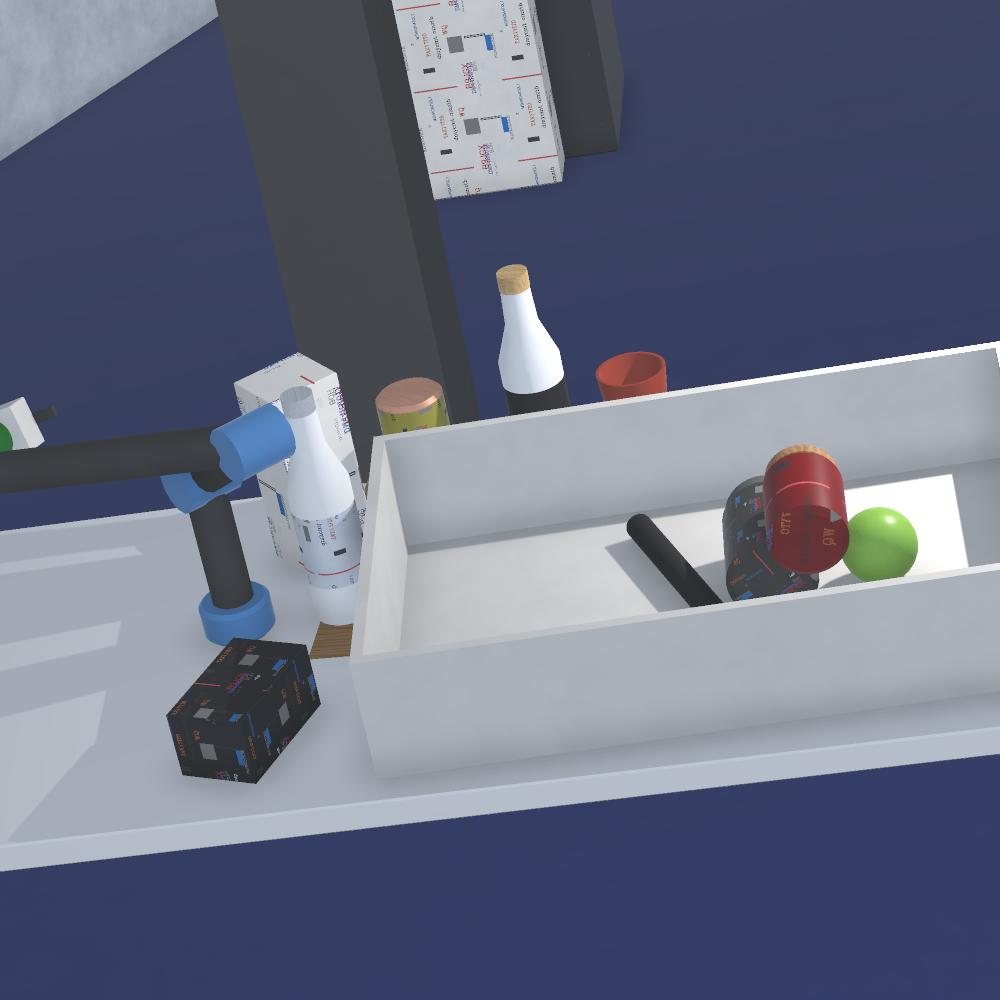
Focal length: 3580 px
### Quick check: how far is the box at (243,710) from the jar at (805,510)?
[a] 0.52 m
[b] 0.24 m
a

### Estimate the camera's range to the box at (243,710).
[a] 1.63 m
[b] 3.11 m
b

### Distance between the bottle at (322,512) and the point at (655,441) please
[a] 0.33 m
[b] 0.70 m
a

### Tell me the distance between the camera and the bottle at (322,512).
[a] 0.70 m
[b] 0.32 m
[c] 3.27 m
[d] 1.51 m
c

### depth check: the jar at (805,510) beyond the point at (259,846)?
[a] Yes
[b] No
b

### What is the distance between the camera and the point at (281,848)?
[a] 8.81 m
[b] 4.53 m
b

### Can you estimate how far the point at (163,900) is from the point at (442,494)?
[a] 1.24 m
[b] 2.32 m
a

### Please tell me the depth of the point at (825,637) as seen from the camera.
[a] 1.55 m
[b] 3.02 m
[c] 0.79 m
b

